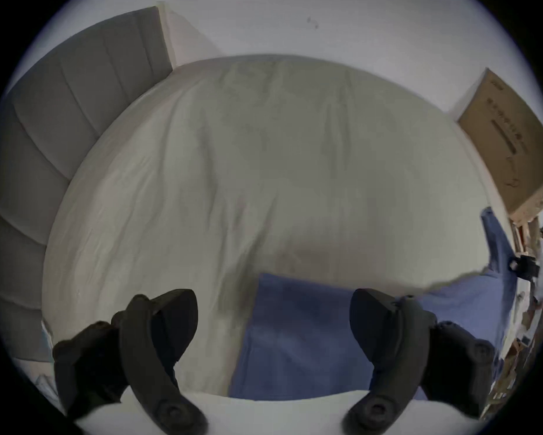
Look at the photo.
Depth reading at the spot at (386, 199) (cm)? Tell me briefly.
16cm.

Need depth of the spot at (283, 254) from the camera. Use cm. Tell me briefly.
Depth: 14cm.

depth from camera for the spot at (340, 156)
Use cm. Answer in a sentence.
It's 18cm away.

Quick one: depth of the spot at (329, 103) (cm)? Answer in a sentence.
The camera is 24cm from the spot at (329, 103).

If I drew a straight line from the spot at (230, 142) to the spot at (329, 103), how long would it be (cm)? Tell me briefly.
Approximately 20cm.

Say how far the spot at (197, 146) is from the spot at (386, 199). Use cm. Tell me briefly.
Somewhere around 24cm.

